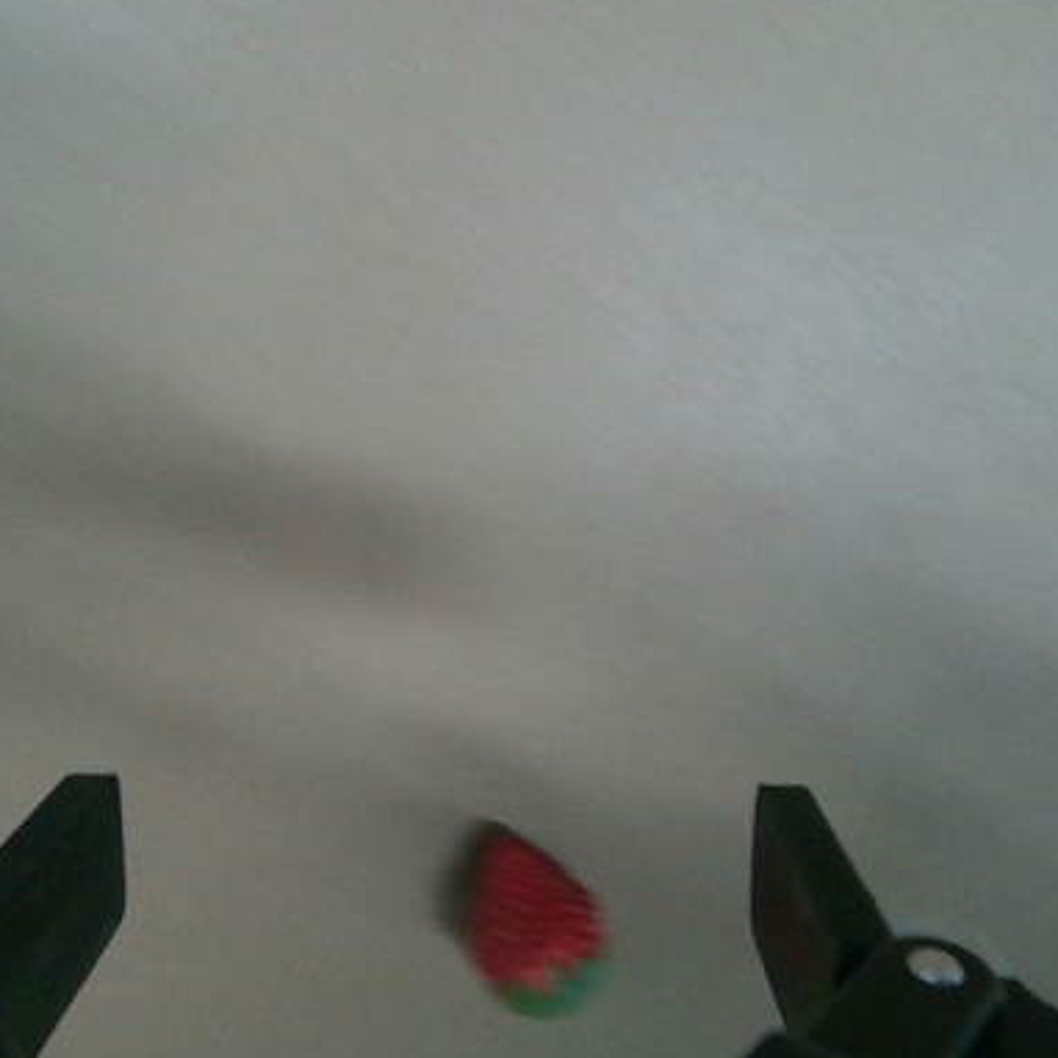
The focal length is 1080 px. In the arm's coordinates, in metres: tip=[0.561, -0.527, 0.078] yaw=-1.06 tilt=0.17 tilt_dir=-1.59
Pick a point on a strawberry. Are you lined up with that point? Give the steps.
Strawberry: at (533, 923)
Where the gripper would land: (408, 650)
Offset right in the picture ~ 0.024 m
Offset up in the picture ~ -0.063 m
Picture right, in the arm's axes = (cos(yaw), sin(yaw)) = (cos(-1.06), sin(-1.06)) = (0.489, -0.872)
Picture up, in the arm's axes = (-sin(yaw), cos(yaw)) = (0.872, 0.489)
Move = offset right * picture right + offset up * picture up = 0.024 * (0.489, -0.872) + (-0.063) * (0.872, 0.489) = (-0.043, -0.052) m
Target = tip + move = (0.561, -0.527) + (-0.043, -0.052) = (0.518, -0.579) m
Distance to move = sqrt((-0.043)**2 + (-0.052)**2) = 0.067 m
Lined up (within 0.02 m)? 0.067 >= 0.02, so no
